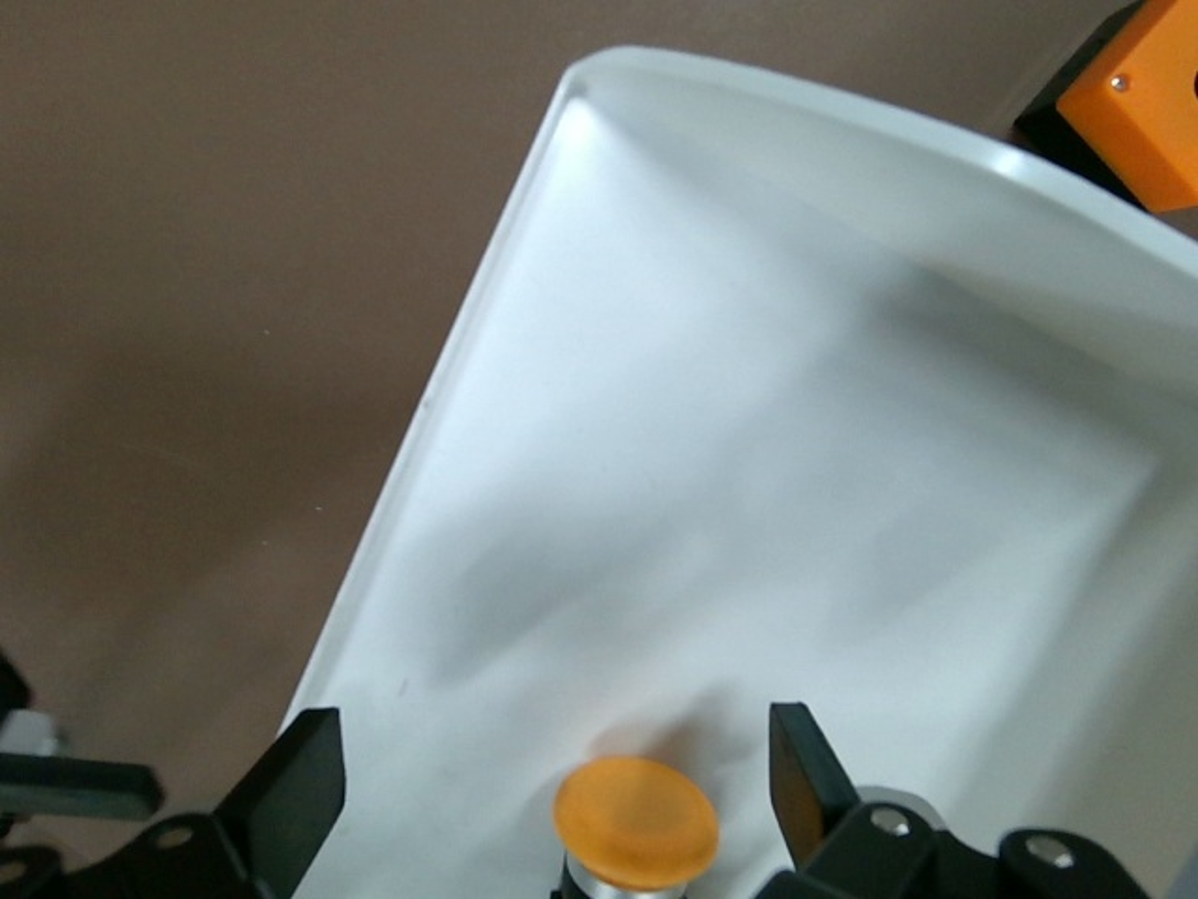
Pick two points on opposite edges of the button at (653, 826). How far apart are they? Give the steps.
True span ~ 3.7 cm
Edge pixels: (555, 826), (717, 826)
Apparent span = 717 - 555 = 162 px
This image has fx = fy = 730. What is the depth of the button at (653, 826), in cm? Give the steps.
Depth = focal length * true span / apparent span = 730 * 3.7 / 162 = 16.7 cm
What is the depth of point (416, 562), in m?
0.175
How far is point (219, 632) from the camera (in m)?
0.396
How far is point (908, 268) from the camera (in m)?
0.169
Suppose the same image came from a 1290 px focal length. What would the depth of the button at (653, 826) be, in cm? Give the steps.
Depth = focal length * true span / apparent span = 1290 * 3.7 / 162 = 29.5 cm
